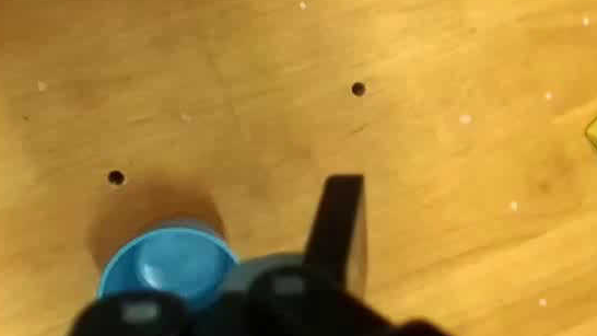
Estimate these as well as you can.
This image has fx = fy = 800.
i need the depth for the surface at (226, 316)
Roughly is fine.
I'd estimate 0.12 metres.
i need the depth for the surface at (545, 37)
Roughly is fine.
I'd estimate 0.53 metres.
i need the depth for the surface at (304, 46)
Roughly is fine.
I'd estimate 0.52 metres.
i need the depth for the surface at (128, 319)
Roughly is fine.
I'd estimate 0.11 metres.
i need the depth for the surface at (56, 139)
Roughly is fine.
I'd estimate 0.52 metres.
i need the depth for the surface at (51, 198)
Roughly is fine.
I'd estimate 0.52 metres.
